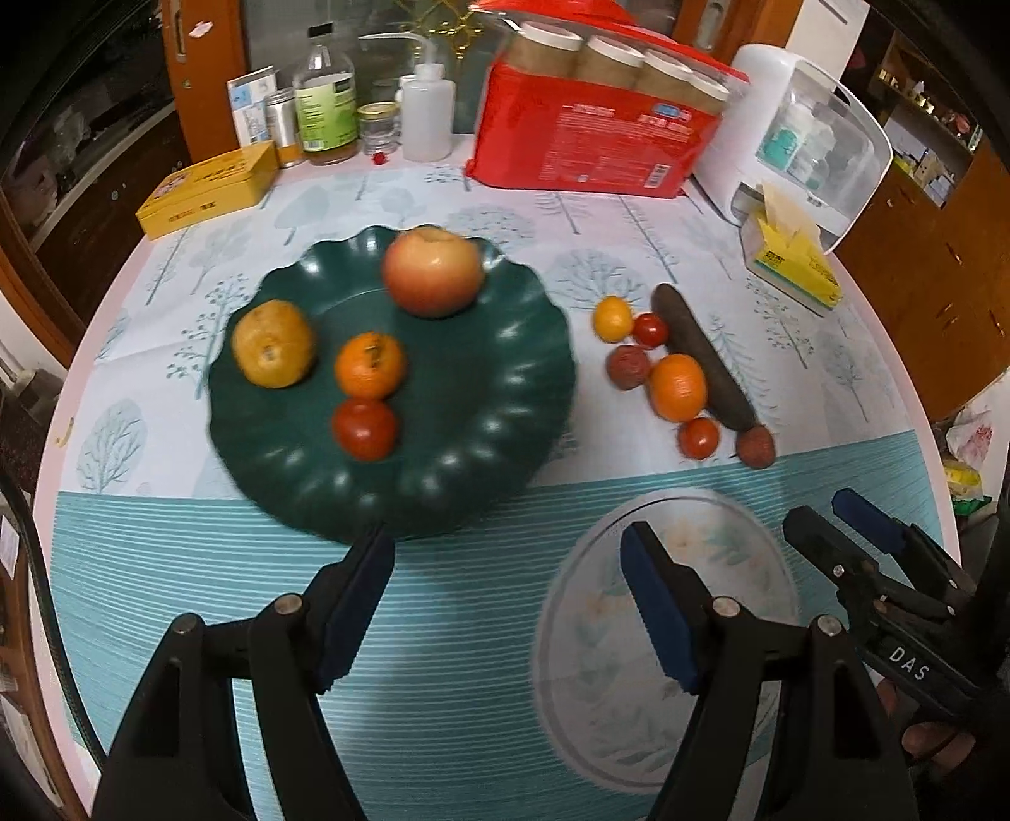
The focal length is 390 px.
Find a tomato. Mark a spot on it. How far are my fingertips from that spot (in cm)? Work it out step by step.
Where the fingertips would meet: pixel (502, 529), depth ≈ 13.1 cm
Tomato: pixel (366, 429), depth ≈ 19.6 cm
Ahead = object depth - fingertip depth = 19.6 - 13.1 = 6.5 cm
Right of the fingertips ≈ -7.2 cm
Down from the fingertips ≈ -3.4 cm
Straight-line distance = √(ahead² + right² + down²) = √(6.5² + (-7.2)² + (-3.4)²) = 10.3 cm
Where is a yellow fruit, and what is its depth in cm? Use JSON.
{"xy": [271, 340], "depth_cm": 19.4}
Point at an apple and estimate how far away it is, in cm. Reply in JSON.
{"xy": [433, 275], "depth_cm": 22.5}
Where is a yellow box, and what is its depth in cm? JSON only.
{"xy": [233, 180], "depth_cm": 28.8}
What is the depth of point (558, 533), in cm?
21.7
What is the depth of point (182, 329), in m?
0.245
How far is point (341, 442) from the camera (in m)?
0.198
